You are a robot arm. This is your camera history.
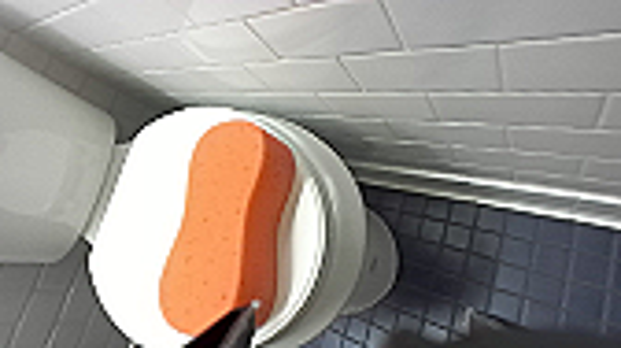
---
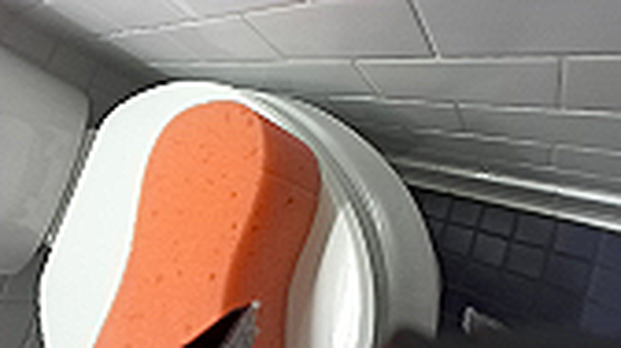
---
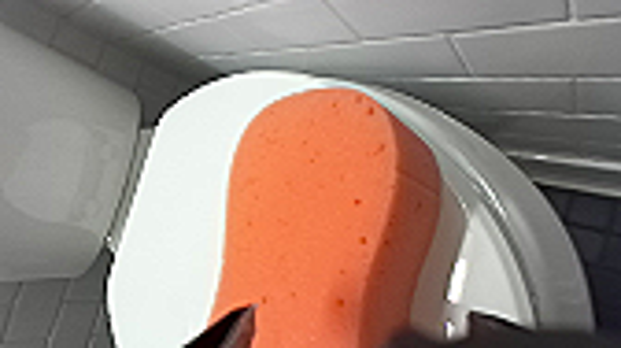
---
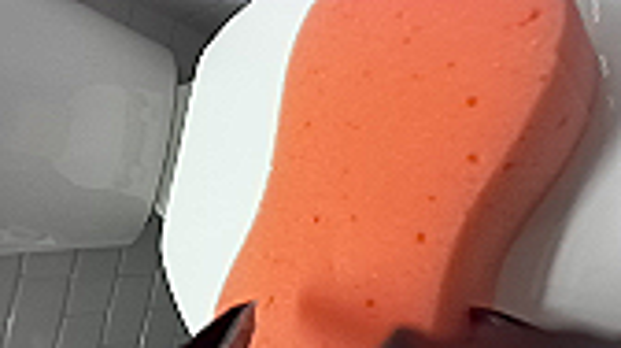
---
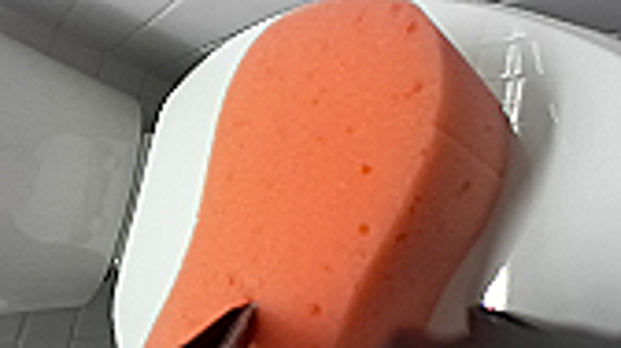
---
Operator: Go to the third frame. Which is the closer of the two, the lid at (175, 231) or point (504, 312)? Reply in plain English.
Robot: Looks like point (504, 312).
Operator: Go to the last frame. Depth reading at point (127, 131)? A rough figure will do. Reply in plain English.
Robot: Estimated at 475mm.
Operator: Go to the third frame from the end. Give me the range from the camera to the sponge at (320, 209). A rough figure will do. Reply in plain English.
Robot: It's about 162mm away.
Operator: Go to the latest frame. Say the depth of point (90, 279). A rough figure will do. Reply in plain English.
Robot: I'd say 461mm.
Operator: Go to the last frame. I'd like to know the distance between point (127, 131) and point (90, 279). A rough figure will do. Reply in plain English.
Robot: About 220mm, straight-line.
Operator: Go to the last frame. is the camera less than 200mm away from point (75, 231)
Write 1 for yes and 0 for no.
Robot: 0
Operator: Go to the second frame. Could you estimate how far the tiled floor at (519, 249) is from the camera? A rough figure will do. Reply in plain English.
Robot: 520mm, roughly.
